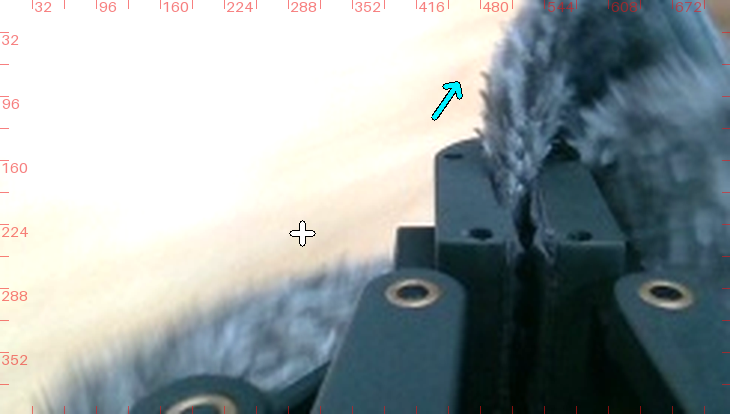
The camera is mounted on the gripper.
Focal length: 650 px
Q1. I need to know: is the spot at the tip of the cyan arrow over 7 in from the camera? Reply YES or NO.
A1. YES

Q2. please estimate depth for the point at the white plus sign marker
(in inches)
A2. roughly 10.5 in

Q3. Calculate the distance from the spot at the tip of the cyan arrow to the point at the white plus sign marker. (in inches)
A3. roughly 5.2 in

